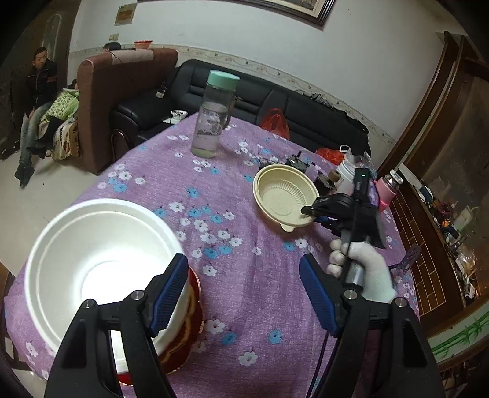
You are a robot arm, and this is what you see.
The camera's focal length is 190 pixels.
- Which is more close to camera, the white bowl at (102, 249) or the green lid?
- the white bowl
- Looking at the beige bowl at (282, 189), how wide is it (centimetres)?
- 14.5 centimetres
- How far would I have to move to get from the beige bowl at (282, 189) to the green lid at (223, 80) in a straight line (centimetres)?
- 26.8 centimetres
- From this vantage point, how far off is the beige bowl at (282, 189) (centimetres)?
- 40.7 centimetres
